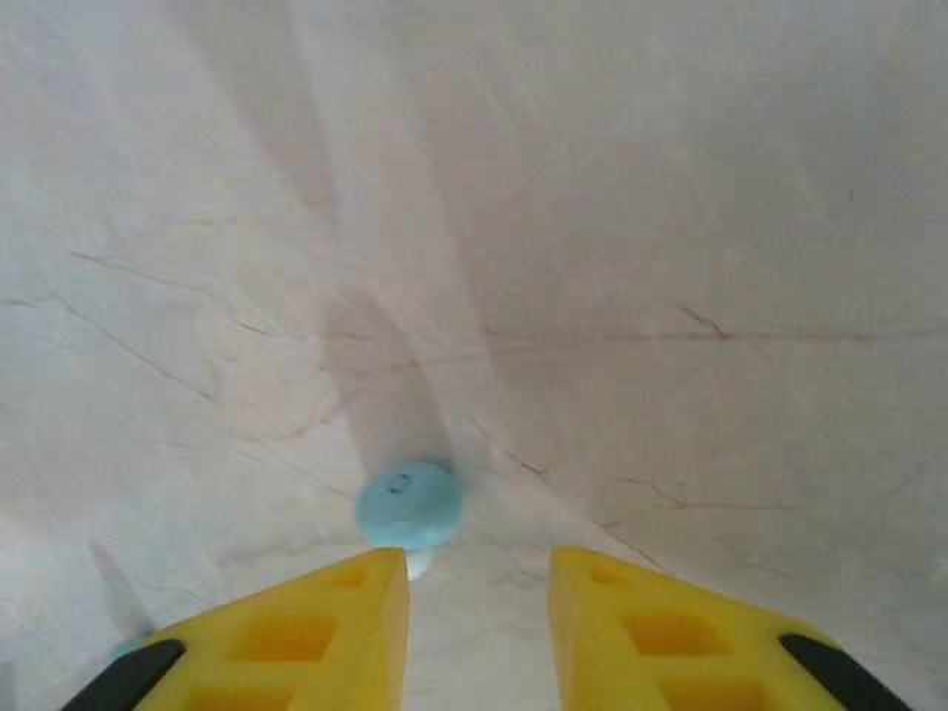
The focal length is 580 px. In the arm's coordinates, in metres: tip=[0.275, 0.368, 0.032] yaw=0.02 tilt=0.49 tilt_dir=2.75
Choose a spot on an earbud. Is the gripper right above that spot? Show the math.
Earbud: pixel (408, 505)
Where the gripper would land: (520, 519)
Offset right in the image ≈ -0.018 m
Offset up in the image ≈ 0.004 m
Image right, in the arm's axes = (cos(yaw), sin(yaw)) = (cos(0.02), sin(0.02)) = (1.000, 0.020)
Image up, in the arm's axes = (-sin(yaw), cos(yaw)) = (-0.020, 1.000)
Move = offset right · image right + offset up · image up = -0.018 · (1.000, 0.020) + 0.004 · (-0.020, 1.000) = (-0.018, 0.004) m
Target = tip + move = (0.275, 0.368) + (-0.018, 0.004) = (0.257, 0.372) m
Distance to move = √((-0.018)² + 0.004²) = 0.018 m
Lined up (within 0.02 m)? 0.018 < 0.02, so yes
